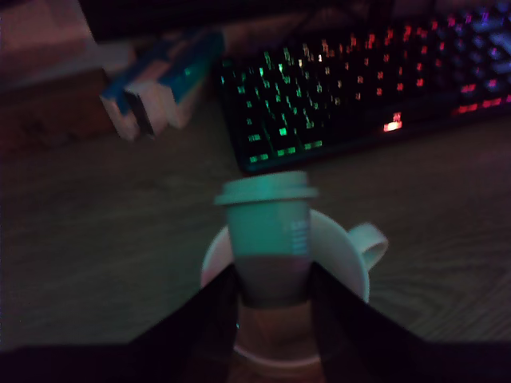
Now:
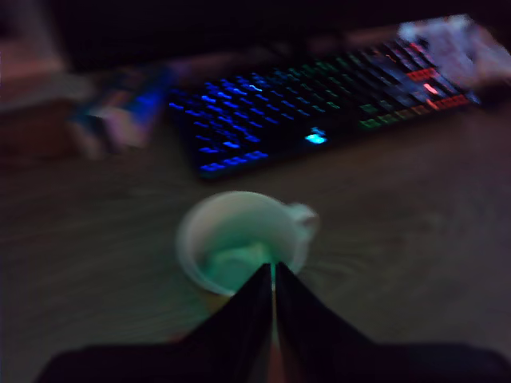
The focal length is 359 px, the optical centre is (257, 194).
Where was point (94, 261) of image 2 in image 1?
[119, 263]
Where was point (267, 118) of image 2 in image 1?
[333, 99]
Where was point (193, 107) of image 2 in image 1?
[245, 83]
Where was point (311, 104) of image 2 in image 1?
[394, 80]
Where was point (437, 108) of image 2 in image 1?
out of view
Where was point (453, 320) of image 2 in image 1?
out of view
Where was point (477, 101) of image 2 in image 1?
out of view
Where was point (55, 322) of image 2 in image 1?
[70, 334]
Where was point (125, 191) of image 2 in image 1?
[161, 181]
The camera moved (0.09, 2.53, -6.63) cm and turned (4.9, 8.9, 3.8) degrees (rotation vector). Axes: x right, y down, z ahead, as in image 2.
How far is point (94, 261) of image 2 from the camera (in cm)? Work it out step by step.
In image 1: (119, 263)
Lens distortion: small
Without the rotation = (119, 263) rotated by (-4.9, -8.9, -3.8) degrees = (53, 314)
Parallax in y = 314 − 261 = 53 px
Pixels from centre = 314 − 194 = 120 px
Depth = (focal length × move down − pixels from centre × move ahead) ÷ parallax = (359 × 2.53 − 120 × (-6.63)) ÷ 53 = (908.27 − (-795.6)) ÷ 53 = 1703.87 ÷ 53 = 32.1 cm
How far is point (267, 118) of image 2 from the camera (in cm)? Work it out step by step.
In image 1: (333, 99)
Lens distortion: small
Without the rotation = (333, 99) rotated by (-4.9, -8.9, -3.8) degrees = (270, 130)
Parallax in y = 130 − 118 = 12 px
Pixels from centre = 130 − 194 = -64 px
Depth = (focal length × move down − pixels from centre × move ahead) ÷ parallax = (359 × 2.53 − (-64) × (-6.63)) ÷ 12 = (908.27 − 424.32) ÷ 12 = 483.95 ÷ 12 = 40.3 cm
